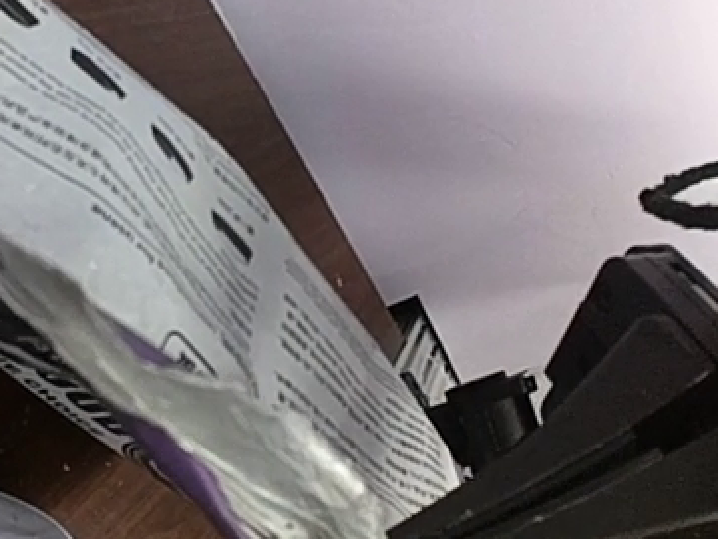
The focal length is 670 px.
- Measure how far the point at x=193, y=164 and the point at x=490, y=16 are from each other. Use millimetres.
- 559 mm
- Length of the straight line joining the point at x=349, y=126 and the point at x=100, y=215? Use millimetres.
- Somewhere around 623 mm.
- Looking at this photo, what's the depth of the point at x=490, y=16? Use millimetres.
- It's 642 mm away.
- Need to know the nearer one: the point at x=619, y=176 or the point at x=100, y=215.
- It looks like the point at x=100, y=215 is nearer.
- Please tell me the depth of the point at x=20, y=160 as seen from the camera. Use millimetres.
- 103 mm or so.
